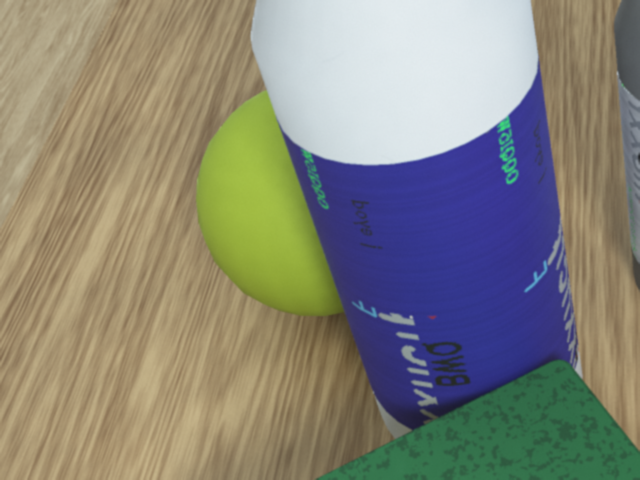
Input: Judging from the image, how far is point 502,69 from point 262,172 (inches)?
Output: 4.5
Input: Which one is less deep in the scene, point 262,172 or point 302,9?
Output: point 302,9
Input: Depth reading at point 355,46 (inches)?
Output: 9.0
Input: Compute the depth of point 266,51 in camera coordinates. In inches, please.
Output: 9.6
Input: Out of point 550,382 and point 502,69, which one is the farther away?
Output: point 550,382
